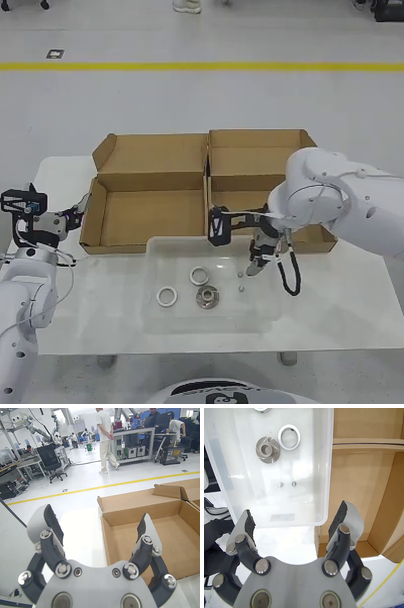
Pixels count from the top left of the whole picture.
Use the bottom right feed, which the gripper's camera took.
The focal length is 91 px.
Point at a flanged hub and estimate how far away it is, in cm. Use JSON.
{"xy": [259, 450], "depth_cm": 19.6}
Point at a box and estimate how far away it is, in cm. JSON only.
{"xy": [360, 487], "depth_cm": 25.0}
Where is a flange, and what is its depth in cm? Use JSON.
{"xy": [267, 450], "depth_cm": 20.1}
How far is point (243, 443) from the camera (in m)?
0.211
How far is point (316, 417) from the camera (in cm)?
17.7
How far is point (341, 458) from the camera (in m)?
0.219
